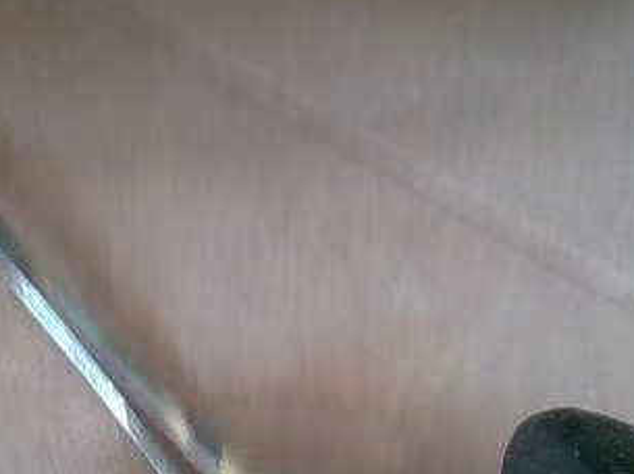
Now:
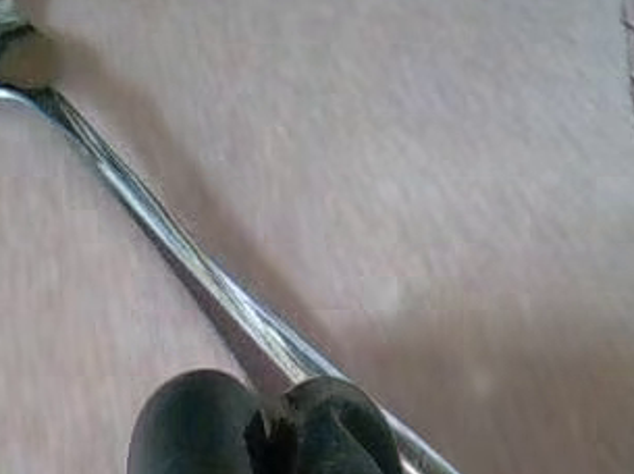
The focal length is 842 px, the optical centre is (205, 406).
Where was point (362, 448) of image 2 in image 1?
on the gripper
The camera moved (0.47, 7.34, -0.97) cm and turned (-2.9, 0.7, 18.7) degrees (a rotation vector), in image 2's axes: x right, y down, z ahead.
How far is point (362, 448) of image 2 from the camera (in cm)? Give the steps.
In image 1: it moves with the camera, so can't triangulate
Estimated depth ≈ 8.6 cm
